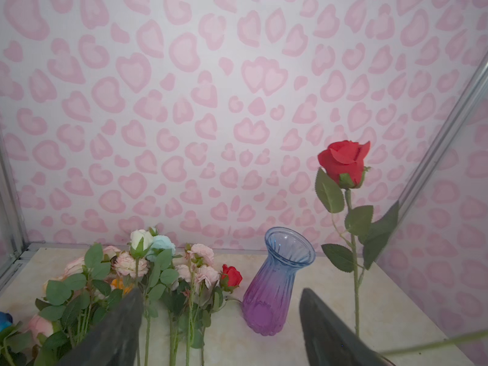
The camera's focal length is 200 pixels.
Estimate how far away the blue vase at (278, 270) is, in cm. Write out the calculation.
True span: about 22.8 cm
Opposite edges: (251, 328), (296, 232)
Span in the image = sqrt((296 - 251)^2 + (328 - 232)^2) = 106 px
Distance from the camera = focal length * true span / span in the image = 200 * 22.8 / 106 = 43.0 cm
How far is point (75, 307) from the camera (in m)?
0.39
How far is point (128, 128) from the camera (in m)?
0.50
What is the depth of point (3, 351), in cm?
32.6
